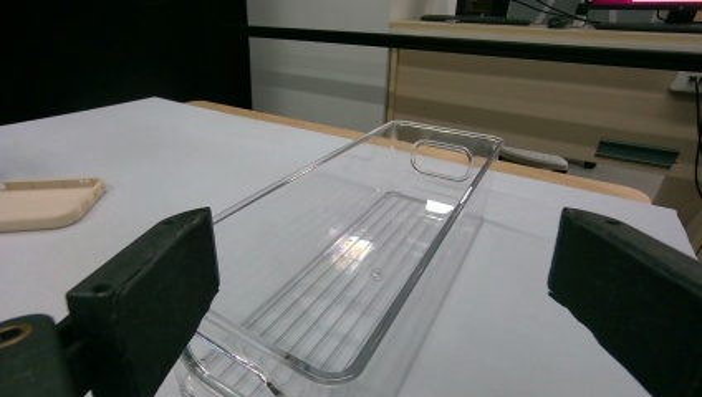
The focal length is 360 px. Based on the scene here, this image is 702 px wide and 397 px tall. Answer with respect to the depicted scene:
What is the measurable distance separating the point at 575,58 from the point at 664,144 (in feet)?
1.71

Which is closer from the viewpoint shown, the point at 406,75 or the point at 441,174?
the point at 441,174

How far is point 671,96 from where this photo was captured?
42.59 inches

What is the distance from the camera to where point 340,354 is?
0.617 ft

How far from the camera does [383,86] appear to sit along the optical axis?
1.53 meters

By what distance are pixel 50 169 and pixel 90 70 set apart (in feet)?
3.77

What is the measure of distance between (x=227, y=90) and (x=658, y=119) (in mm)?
1604

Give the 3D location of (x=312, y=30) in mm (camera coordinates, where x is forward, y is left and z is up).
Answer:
(1282, 136, 599)

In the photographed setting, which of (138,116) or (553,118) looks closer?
(138,116)

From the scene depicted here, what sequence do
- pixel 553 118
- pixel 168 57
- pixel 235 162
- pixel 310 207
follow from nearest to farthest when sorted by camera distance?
pixel 310 207 < pixel 235 162 < pixel 553 118 < pixel 168 57

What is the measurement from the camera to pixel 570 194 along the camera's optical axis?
0.36 meters

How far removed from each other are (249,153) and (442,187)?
24.8 centimetres

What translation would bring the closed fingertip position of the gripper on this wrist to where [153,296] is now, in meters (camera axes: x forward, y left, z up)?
(-0.048, 0.044, -0.011)

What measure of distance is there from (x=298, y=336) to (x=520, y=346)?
122 mm

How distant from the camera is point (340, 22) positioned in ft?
4.88

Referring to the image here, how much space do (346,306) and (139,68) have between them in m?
1.56

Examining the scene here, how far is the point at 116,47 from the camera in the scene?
132.7 cm

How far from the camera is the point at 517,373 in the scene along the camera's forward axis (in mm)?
180

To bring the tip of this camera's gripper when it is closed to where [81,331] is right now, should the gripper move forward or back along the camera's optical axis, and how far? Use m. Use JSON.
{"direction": "back", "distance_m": 0.056}

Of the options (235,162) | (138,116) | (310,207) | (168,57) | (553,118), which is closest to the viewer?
(310,207)

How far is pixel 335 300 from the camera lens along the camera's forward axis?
22.3cm

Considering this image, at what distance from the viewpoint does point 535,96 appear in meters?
1.27

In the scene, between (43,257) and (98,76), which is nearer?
(43,257)

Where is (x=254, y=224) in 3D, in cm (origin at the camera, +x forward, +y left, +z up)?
(20.3, 5.4, -1.5)

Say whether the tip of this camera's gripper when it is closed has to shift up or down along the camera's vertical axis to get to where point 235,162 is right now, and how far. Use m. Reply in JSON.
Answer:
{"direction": "up", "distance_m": 0.047}

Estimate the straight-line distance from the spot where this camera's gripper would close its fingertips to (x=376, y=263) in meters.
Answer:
0.15

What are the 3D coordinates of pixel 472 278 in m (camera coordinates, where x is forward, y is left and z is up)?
(0.245, -0.084, -0.055)
